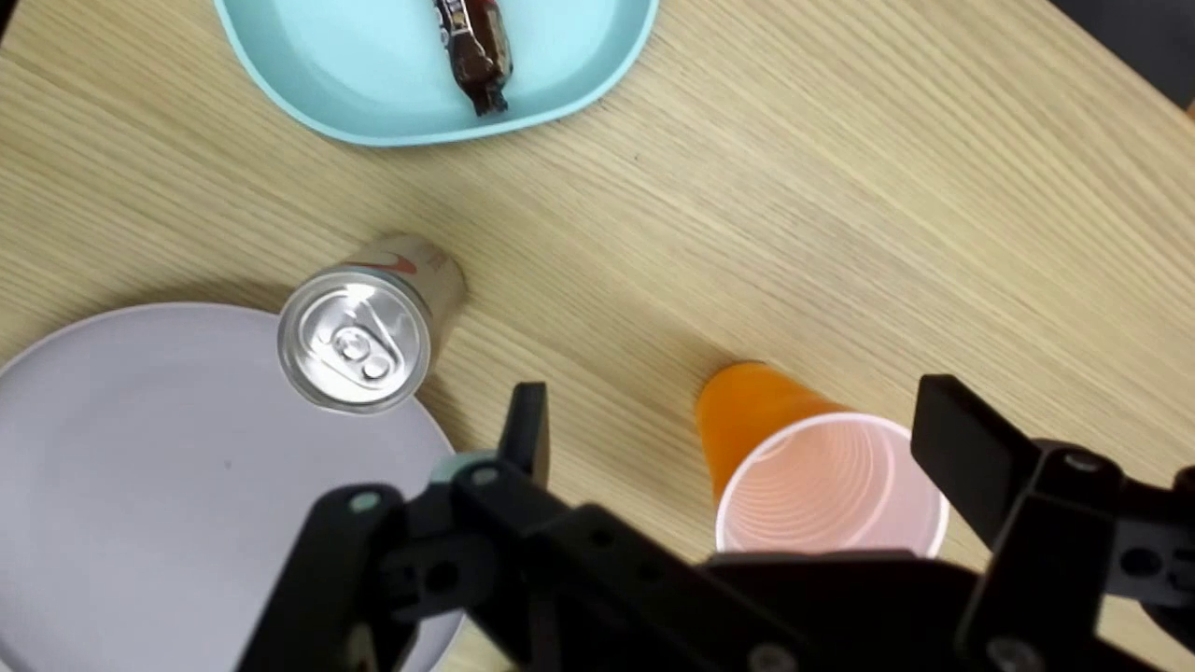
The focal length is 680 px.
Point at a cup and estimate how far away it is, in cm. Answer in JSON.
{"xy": [823, 488], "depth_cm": 34.2}
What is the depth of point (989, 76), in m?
0.345
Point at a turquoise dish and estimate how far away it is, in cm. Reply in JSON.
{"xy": [346, 59], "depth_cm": 31.2}
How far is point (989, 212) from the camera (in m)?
0.363
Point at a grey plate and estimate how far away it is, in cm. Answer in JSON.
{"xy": [172, 458], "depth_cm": 35.1}
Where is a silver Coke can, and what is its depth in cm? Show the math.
Position in the image: (371, 311)
Opposite edges: (300, 286), (437, 355)
Span in pixels = √((437 − 300)² + (355 − 286)²) = 153 px
Physical span ≈ 5.3 cm
Depth = focal length × physical span ÷ span in pixels = 680 × 5.3 ÷ 153 = 23.6 cm
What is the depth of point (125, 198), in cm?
32.1
